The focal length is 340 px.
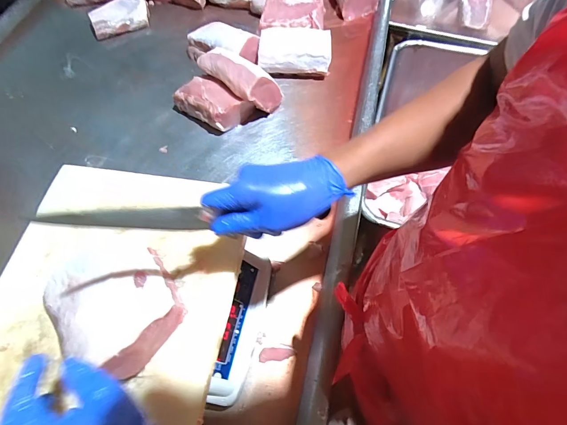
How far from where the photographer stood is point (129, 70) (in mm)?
902

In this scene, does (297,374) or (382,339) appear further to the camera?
(297,374)

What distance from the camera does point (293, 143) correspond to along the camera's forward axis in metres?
0.746

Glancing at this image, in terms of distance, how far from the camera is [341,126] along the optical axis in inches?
29.82

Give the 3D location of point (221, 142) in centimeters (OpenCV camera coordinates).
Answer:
(-14.0, -16.0, 76.1)

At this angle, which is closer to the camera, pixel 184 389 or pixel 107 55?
pixel 184 389

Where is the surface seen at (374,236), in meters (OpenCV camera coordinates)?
(0.266, 0.069, 0.981)

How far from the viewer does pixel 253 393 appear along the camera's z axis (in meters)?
0.516

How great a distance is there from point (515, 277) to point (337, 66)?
80.6 centimetres

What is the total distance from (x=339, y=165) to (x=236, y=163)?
1.436ft

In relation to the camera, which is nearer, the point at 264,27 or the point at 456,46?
the point at 264,27

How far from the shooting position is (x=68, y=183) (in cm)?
49.8

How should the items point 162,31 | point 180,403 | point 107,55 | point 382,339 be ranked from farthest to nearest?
point 162,31 > point 107,55 > point 180,403 > point 382,339

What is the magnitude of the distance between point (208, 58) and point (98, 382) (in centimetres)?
70.3

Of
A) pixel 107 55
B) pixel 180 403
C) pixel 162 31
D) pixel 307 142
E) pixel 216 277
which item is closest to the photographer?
pixel 180 403

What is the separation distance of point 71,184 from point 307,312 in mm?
421

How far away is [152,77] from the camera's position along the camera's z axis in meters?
0.874

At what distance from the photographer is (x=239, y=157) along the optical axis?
0.738 m

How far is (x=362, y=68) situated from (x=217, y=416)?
81.1 cm

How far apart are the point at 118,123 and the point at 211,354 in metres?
0.654

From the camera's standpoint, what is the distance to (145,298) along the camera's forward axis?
0.362 m

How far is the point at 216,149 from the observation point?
75.6 centimetres

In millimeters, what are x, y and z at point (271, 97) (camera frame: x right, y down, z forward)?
(-28, -260, 754)
